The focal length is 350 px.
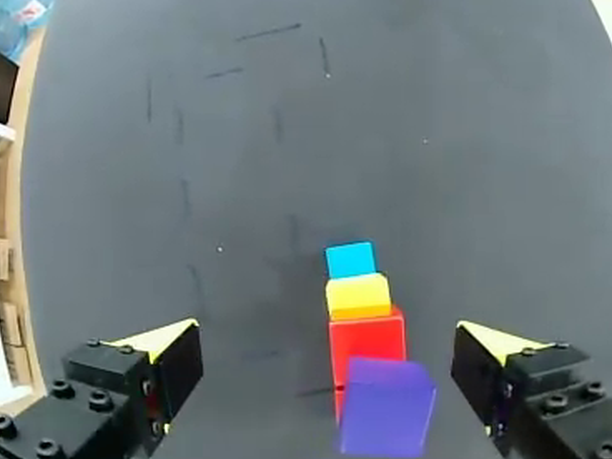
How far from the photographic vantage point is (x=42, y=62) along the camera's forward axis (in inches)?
11.99

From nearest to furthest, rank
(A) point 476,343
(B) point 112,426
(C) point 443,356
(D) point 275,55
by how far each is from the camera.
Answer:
(B) point 112,426 < (A) point 476,343 < (C) point 443,356 < (D) point 275,55

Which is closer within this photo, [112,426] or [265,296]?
[112,426]

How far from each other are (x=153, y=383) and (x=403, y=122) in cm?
24.9

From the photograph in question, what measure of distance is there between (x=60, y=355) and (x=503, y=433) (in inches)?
14.69

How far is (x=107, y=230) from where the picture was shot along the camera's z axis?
0.279 meters

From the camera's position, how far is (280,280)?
263 mm

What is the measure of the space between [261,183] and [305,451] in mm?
225

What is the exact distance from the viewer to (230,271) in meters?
0.267

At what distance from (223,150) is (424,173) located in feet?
0.528

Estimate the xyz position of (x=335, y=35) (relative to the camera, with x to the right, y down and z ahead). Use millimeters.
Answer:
(24, -168, 271)

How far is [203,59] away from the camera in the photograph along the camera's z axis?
11.06 inches

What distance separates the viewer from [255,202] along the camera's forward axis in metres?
0.268

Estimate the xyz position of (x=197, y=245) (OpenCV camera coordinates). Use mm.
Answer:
(-87, 13, 270)

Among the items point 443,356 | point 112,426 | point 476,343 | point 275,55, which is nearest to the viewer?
point 112,426

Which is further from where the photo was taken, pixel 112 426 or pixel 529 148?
pixel 529 148

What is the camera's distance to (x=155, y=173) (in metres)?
0.278

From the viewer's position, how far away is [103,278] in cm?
27.7

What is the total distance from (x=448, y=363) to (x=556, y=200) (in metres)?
0.165

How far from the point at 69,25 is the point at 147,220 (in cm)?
29.0

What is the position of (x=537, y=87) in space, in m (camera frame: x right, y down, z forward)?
(0.213, -0.127, 0.250)

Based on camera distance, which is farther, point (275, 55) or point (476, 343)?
point (275, 55)

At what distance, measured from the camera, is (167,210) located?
27.5cm
